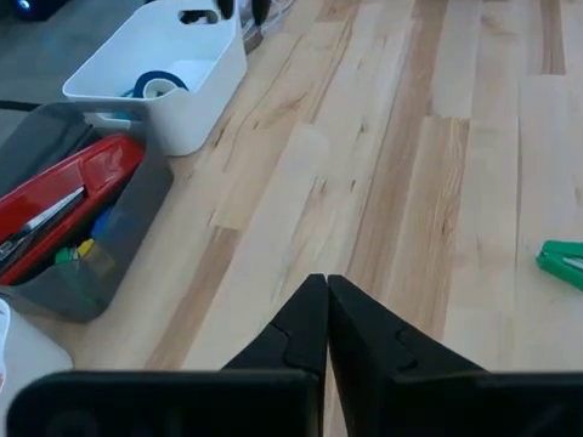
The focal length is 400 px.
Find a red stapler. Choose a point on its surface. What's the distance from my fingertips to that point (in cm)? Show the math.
Where the fingertips would meet: pixel (328, 291), depth ≈ 11.0 cm
Red stapler: pixel (17, 231), depth ≈ 33.4 cm
Ahead = object depth − fingertip depth = 33.4 − 11.0 = 22.4 cm
Right of the fingertips ≈ -24.5 cm
Down from the fingertips ≈ -1.2 cm
Distance = √(ahead² + right² + down²) = √(22.4² + (-24.5)² + (-1.2)²) = 33.2 cm
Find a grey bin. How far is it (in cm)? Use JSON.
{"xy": [68, 293], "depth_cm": 28.7}
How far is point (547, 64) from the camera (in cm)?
41.9
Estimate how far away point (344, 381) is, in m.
0.084
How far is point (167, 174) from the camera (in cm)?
39.0
